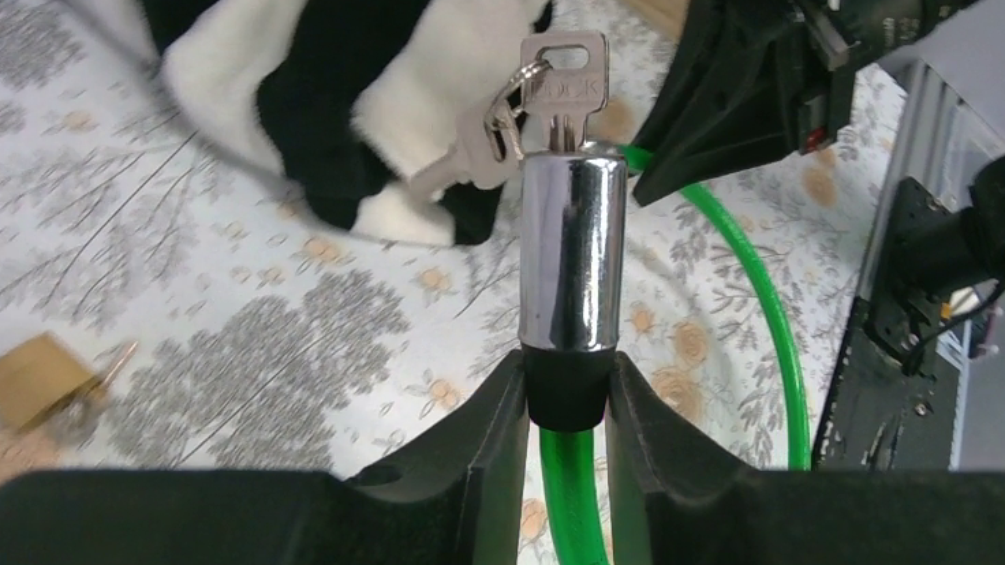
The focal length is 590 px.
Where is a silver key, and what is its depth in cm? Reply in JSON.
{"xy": [563, 82], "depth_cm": 13.3}
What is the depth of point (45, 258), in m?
0.246
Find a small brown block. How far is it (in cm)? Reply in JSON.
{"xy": [44, 375], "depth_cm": 22.2}
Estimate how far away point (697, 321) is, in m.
0.394
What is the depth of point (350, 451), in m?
0.272
